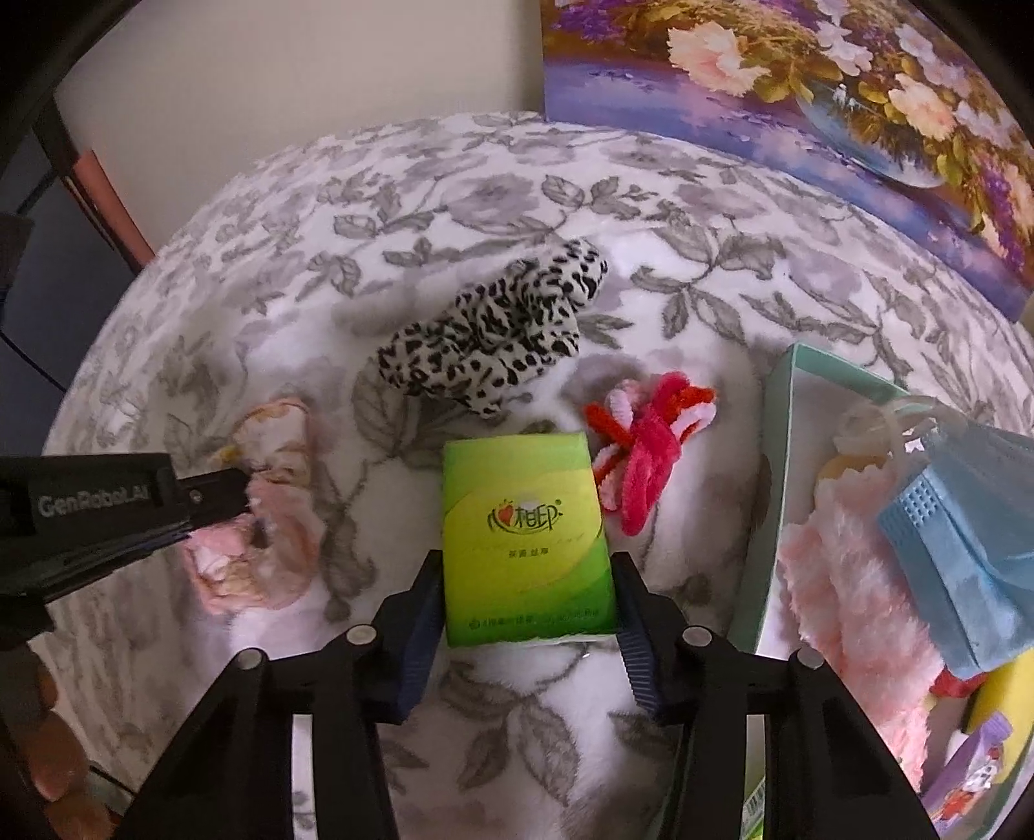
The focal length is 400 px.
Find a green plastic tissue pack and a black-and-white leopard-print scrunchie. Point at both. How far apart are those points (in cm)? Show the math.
Green plastic tissue pack: pixel (522, 529), depth ≈ 10.9 cm
Black-and-white leopard-print scrunchie: pixel (504, 331), depth ≈ 14.4 cm
Gap across the image ≈ 6.7 cm
Depth gap = 14.4 − 10.9 = 3.5 cm
Total distance = √(gap across the image² + depth gap²) = √(6.7² + 3.5²) = 7.6 cm
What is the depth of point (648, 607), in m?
0.09
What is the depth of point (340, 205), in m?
0.25
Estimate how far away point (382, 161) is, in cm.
27.6
